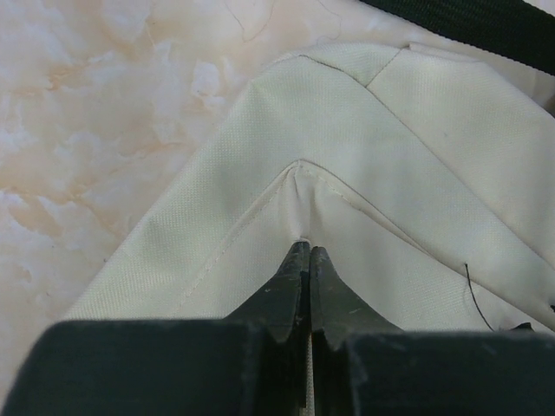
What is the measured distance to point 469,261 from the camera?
16.0 cm

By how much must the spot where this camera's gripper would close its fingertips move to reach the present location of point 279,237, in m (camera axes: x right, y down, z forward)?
(-0.011, -0.006, 0.026)

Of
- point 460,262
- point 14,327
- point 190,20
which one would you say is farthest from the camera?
point 14,327

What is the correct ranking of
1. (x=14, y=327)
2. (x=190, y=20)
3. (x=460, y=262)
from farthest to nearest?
(x=14, y=327), (x=190, y=20), (x=460, y=262)

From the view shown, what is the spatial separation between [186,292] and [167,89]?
98 millimetres

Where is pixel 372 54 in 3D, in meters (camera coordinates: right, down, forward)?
(0.043, -0.069, 0.165)

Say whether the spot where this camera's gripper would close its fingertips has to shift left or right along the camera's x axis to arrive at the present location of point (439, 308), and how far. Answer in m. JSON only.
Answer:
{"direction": "right", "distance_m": 0.059}

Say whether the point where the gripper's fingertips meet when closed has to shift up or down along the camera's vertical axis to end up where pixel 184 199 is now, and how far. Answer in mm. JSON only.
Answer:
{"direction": "up", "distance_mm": 23}

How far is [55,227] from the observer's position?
199mm

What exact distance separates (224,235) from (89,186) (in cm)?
7.5

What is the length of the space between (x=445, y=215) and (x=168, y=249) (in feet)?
0.414

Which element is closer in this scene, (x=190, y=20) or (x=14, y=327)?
(x=190, y=20)

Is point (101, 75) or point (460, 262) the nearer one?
point (460, 262)

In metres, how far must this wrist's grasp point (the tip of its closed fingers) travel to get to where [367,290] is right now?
0.040

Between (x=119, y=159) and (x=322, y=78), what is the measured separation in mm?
107

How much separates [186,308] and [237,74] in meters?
0.115

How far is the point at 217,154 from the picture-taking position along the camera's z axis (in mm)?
172

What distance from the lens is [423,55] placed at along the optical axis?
160 mm

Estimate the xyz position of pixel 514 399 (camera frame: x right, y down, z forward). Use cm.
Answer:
(1.9, 1.5, 2.8)

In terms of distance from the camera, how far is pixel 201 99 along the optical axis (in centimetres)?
18.5

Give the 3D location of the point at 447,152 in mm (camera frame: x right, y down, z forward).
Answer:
(76, -25, 161)

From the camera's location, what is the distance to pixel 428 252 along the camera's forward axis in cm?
16.4

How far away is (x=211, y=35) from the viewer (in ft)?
0.599

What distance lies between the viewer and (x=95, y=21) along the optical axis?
189 millimetres

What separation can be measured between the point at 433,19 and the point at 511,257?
4.50 inches

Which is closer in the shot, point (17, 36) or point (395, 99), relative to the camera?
point (395, 99)

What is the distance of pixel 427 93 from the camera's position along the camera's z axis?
0.160m
